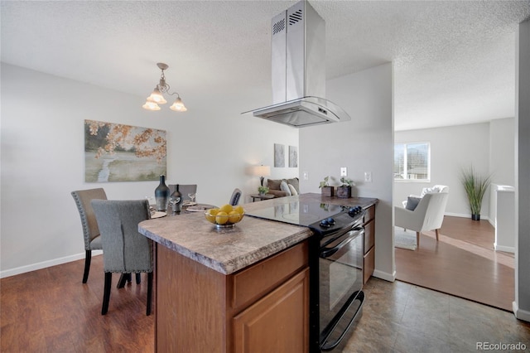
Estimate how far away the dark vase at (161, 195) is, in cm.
236.3
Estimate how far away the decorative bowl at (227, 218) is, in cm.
119.2
